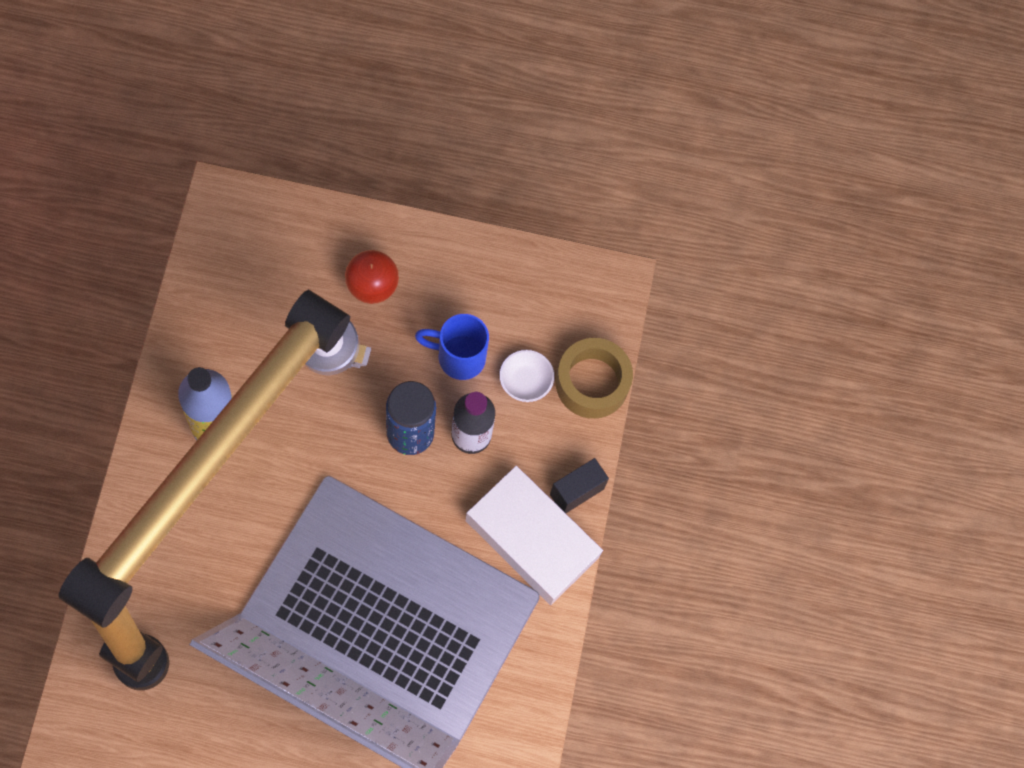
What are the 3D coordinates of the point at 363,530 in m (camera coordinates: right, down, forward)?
(-0.209, 0.206, 2.406)

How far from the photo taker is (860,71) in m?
3.48

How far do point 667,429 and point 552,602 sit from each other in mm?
896

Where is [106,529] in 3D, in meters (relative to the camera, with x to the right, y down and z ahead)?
(-0.568, 0.204, 2.395)

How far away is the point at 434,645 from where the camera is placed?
2.36 meters

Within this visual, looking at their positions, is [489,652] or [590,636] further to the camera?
[590,636]

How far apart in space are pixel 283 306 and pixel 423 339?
21.8 cm

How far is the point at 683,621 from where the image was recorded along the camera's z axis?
10.193 ft

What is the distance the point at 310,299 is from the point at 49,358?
1.25 m

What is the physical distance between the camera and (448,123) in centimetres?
338.8

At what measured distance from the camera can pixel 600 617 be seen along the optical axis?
10.168 feet

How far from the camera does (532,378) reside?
2500 millimetres

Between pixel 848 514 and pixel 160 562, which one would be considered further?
pixel 848 514

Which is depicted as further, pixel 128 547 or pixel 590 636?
pixel 590 636

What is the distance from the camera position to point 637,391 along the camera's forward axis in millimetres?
3239

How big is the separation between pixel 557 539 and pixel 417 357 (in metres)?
0.35

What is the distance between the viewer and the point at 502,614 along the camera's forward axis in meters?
2.38
